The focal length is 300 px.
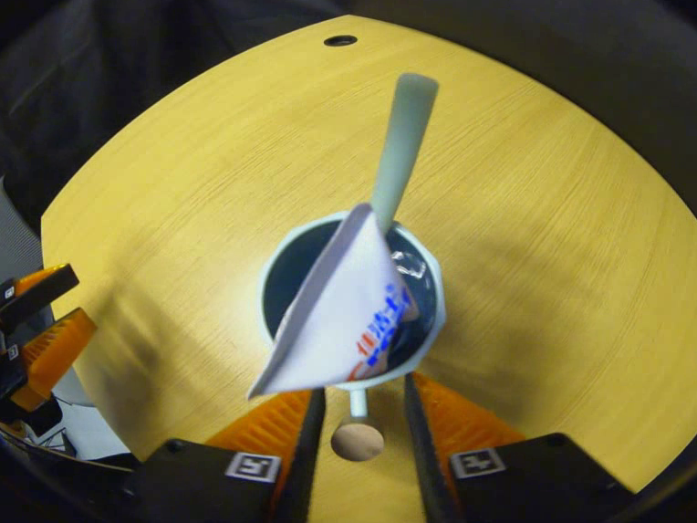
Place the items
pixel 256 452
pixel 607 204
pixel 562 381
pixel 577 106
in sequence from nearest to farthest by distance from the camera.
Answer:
pixel 256 452
pixel 562 381
pixel 607 204
pixel 577 106

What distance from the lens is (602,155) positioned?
0.211 m

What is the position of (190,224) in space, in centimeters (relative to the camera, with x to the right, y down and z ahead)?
(-14.3, -3.6, 23.5)

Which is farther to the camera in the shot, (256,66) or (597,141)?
(256,66)

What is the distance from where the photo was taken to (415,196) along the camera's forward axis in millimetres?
216

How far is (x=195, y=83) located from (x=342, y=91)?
0.773ft

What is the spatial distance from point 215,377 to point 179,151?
0.847 feet

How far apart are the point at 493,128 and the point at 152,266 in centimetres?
35.4

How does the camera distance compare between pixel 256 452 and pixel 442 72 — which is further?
pixel 442 72

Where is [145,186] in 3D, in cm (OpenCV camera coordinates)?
(-22.2, -9.0, 25.2)

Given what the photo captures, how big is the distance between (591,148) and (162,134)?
0.500m

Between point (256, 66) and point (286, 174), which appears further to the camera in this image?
point (256, 66)

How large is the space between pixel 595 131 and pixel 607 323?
0.255m

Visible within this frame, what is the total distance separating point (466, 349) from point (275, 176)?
0.713 feet

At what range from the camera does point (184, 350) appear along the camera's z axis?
21.0 cm

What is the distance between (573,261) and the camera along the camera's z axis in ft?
0.618

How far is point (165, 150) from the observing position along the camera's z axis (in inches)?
10.33

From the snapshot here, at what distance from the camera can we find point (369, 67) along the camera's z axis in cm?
27.2

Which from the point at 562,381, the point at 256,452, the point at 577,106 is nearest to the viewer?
the point at 256,452

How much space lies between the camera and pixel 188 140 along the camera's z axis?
26.1cm

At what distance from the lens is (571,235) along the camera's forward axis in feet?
0.635

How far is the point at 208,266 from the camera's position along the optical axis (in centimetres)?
22.6

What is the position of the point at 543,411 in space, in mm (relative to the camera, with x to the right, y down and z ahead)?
(148, 133, 160)
